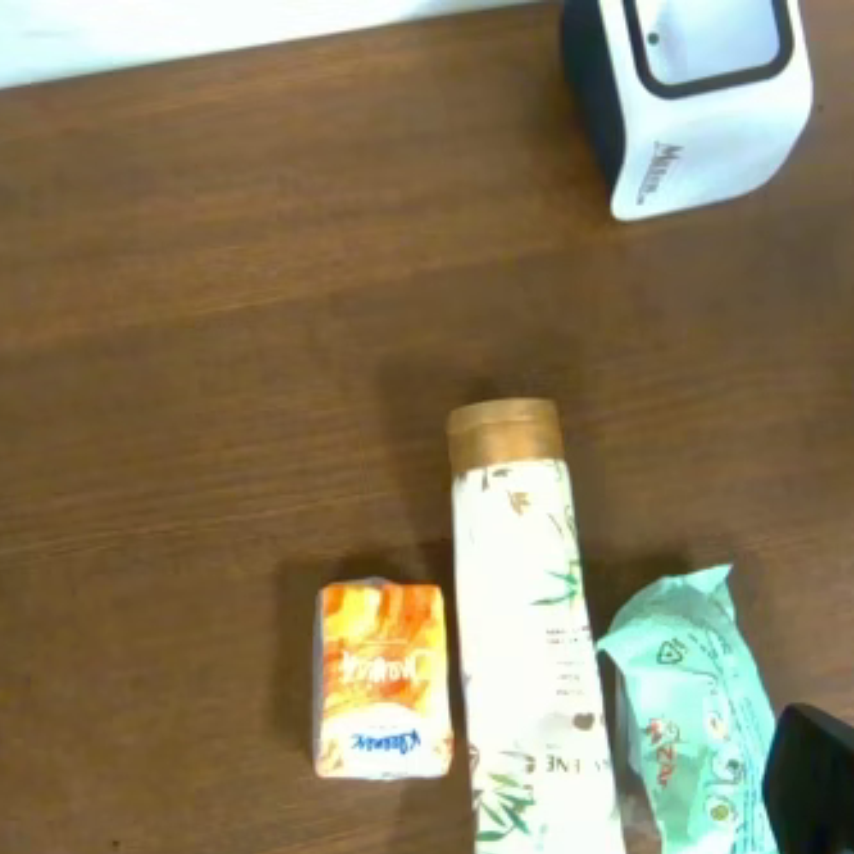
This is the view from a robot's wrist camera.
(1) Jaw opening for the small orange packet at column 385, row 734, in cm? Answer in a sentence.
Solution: Edge to edge, the small orange packet at column 385, row 734 spans 5.2 cm.
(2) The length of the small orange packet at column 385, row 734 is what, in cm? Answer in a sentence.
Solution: In the real world, the longest dimension of the small orange packet at column 385, row 734 is about 7.7 cm.
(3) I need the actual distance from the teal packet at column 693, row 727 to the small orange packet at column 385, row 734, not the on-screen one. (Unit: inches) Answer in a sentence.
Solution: The segment joining the teal packet at column 693, row 727 and the small orange packet at column 385, row 734 has a length of 4.6 in.
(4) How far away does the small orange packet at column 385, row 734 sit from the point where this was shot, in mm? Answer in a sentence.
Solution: The z-distance from the camera to the small orange packet at column 385, row 734 is 333 mm.
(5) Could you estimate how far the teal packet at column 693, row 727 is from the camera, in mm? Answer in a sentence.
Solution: From the lens, the teal packet at column 693, row 727 is about 313 mm away.
